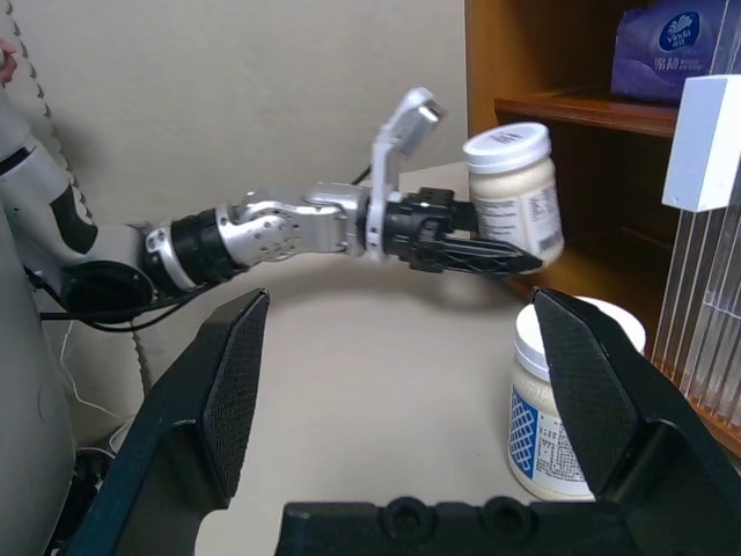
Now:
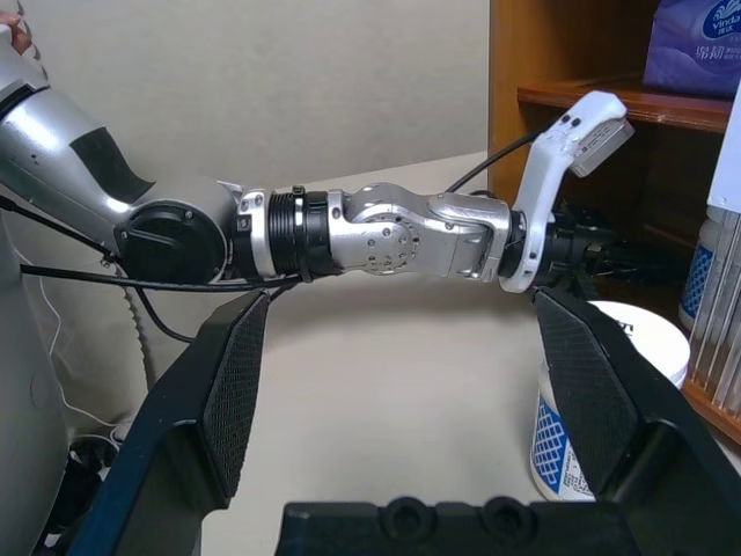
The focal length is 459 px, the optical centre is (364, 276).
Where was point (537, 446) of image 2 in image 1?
[512, 435]
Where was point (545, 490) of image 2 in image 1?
[521, 477]
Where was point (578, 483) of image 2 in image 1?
[549, 467]
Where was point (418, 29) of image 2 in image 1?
[406, 43]
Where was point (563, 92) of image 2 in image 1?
[536, 102]
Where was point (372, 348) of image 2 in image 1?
[360, 349]
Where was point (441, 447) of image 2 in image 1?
[424, 440]
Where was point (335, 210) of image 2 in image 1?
moved
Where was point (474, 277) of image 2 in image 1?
moved
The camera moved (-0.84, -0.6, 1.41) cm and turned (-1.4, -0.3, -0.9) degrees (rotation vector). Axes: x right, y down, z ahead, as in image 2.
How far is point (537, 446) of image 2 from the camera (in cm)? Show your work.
Same point in image 1: (512, 435)
Lens distortion: small
With the camera's turn undone = (512, 435) rotated by (1.4, 0.3, 0.9) degrees = (511, 425)
Shift in x = 511 - 537 = -26 px
Pixels from centre = 511 - 364 = 147 px
Depth = (focal length * move right - pixels from centre * move ahead) / shift = (459 * (-0.84) - 147 * 1.41) / (-26) = (-385.56 - 207.27) / (-26) = -592.83 / (-26) = 22.8 cm
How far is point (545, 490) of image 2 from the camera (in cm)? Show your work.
Same point in image 1: (521, 477)
Lens distortion: small
With the camera's turn undone = (521, 477) rotated by (1.4, 0.3, 0.9) degrees = (519, 467)
Shift in x = 519 - 545 = -26 px
Pixels from centre = 519 - 364 = 155 px
Depth = (focal length * move right - pixels from centre * move ahead) / shift = (459 * (-0.84) - 155 * 1.41) / (-26) = (-385.56 - 218.55) / (-26) = -604.11 / (-26) = 23.2 cm
